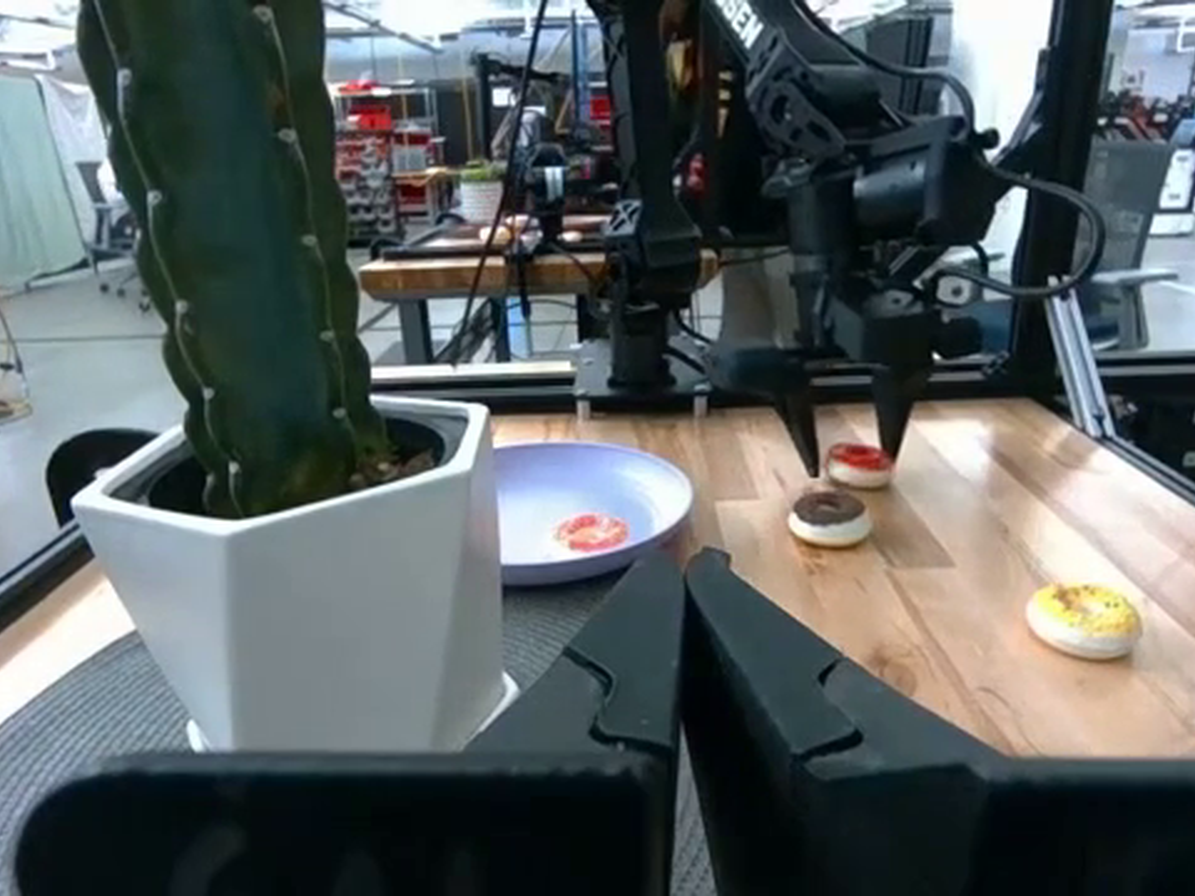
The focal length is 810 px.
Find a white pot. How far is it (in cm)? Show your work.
Position in the image: (314, 611)
Edges: (122, 601), (499, 566)
Size in pixels = √((499 − 122)² + (601 − 566)²) = 379 px
True size ≈ 12.6 cm
Distance = focal length × true size / size in pixels = 810 × 12.6 / 379 = 26.9 cm
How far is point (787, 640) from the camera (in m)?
0.078
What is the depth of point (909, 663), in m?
0.376
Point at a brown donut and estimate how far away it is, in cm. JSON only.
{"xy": [827, 508], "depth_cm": 50.3}
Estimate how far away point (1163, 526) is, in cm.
50.4
